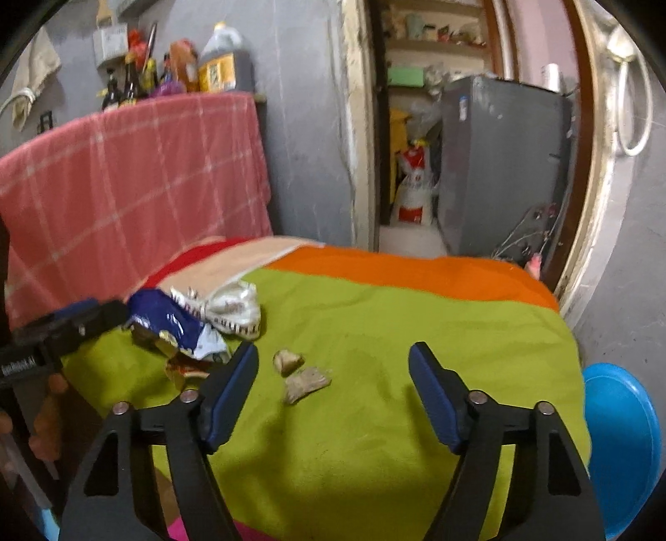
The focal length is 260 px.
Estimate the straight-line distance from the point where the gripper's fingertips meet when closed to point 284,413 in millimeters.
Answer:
61

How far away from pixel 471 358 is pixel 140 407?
0.798ft

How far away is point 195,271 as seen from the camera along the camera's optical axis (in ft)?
0.877

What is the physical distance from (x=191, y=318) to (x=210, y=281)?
0.263 feet

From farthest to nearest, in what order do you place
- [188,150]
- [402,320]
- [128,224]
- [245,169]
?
[245,169] > [188,150] > [128,224] > [402,320]

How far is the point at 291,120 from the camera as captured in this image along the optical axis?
1.766 ft

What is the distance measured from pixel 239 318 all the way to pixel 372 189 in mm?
556

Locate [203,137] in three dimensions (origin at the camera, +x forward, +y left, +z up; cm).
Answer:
(35.6, 22.1, 24.1)

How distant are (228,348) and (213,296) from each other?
0.154ft

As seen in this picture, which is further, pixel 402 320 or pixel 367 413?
pixel 402 320

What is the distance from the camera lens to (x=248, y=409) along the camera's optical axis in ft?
0.479

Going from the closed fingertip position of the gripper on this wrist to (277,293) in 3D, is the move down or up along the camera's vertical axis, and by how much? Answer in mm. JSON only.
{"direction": "up", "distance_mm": 21}

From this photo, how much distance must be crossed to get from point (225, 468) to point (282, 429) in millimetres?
45

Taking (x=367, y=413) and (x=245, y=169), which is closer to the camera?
(x=367, y=413)

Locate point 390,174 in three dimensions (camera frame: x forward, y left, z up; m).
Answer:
(1.359, -0.345, 0.585)

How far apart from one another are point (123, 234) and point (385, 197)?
1.362 metres

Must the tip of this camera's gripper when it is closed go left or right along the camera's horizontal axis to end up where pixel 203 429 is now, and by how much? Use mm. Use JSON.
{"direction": "left", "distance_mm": 39}

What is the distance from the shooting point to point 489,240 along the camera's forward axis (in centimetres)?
90.9

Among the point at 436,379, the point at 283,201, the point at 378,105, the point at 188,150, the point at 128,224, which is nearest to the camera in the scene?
the point at 436,379

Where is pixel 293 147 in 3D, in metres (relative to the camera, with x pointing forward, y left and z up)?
(0.580, 0.094, 0.325)

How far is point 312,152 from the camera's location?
57.8cm

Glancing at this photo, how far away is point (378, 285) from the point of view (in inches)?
9.22

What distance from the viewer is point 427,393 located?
8.5 centimetres

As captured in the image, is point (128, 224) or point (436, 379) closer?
point (436, 379)

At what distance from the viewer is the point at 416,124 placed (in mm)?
1272

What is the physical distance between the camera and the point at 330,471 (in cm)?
10.8

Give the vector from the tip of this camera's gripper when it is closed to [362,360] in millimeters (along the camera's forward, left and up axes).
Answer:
(43, -21, -22)
